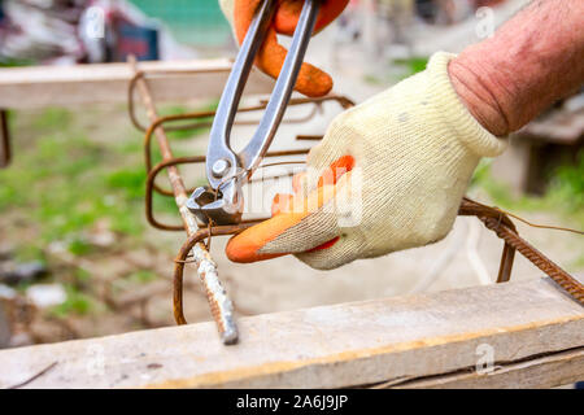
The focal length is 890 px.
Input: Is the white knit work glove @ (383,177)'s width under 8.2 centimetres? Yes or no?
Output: no
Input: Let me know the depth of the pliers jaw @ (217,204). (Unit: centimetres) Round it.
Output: 57 centimetres
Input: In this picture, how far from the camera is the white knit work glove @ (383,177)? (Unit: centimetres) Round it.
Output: 59 centimetres
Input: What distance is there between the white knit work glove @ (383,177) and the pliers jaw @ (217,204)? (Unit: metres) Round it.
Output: 0.11 metres
